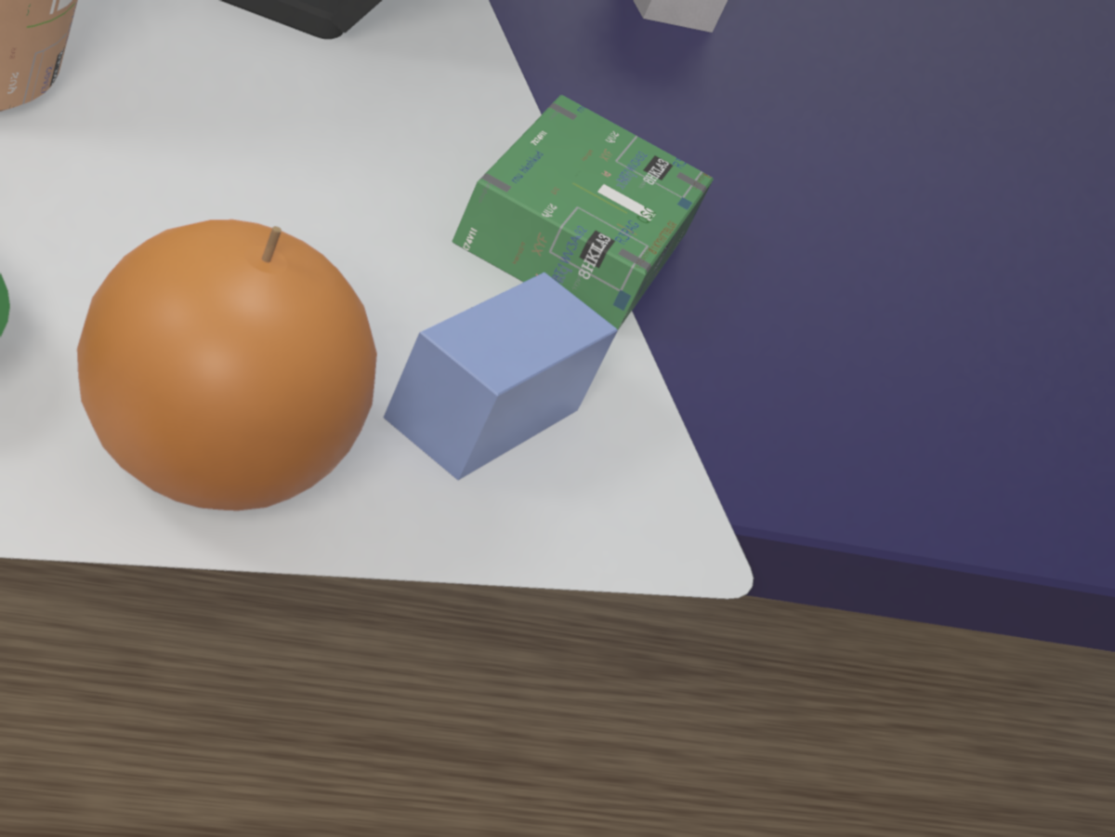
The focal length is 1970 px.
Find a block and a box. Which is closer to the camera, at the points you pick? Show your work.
Block: at (498, 374), depth ~ 58.2 cm
Box: at (583, 208), depth ~ 68.7 cm
Compare the depths: 58.2 < 68.7
Answer: block
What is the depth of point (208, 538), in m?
0.537
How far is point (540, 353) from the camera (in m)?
0.598
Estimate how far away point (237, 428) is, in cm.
50.1
